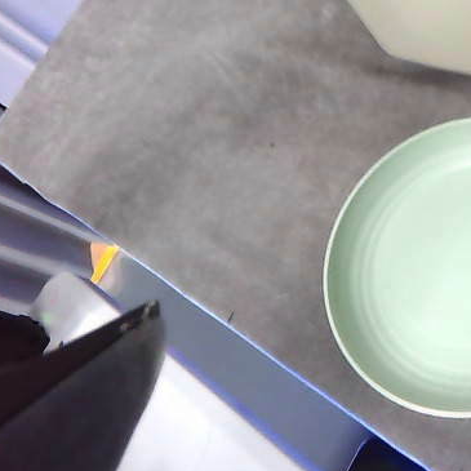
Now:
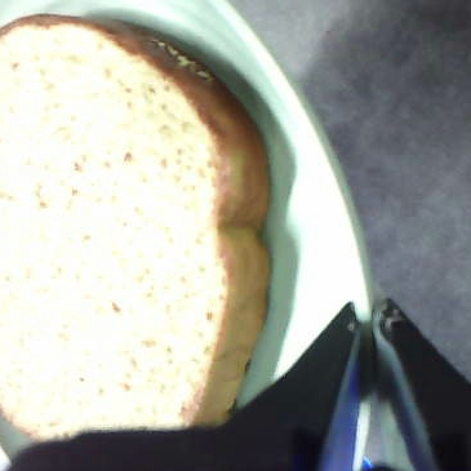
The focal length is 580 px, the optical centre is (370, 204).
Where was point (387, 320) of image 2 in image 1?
on the gripper
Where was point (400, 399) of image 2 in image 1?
on the gripper
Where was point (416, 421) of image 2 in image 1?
on the gripper
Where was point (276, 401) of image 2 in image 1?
on the gripper
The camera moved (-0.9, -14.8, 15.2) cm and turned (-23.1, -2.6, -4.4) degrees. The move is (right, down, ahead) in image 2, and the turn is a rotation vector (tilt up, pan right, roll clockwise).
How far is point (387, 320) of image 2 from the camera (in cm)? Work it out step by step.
Match in image 1: it moves with the camera, so can't triangulate
Depth ≈ 11.8 cm
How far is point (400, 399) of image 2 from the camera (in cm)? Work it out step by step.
Match in image 1: it moves with the camera, so can't triangulate
Depth ≈ 9.2 cm
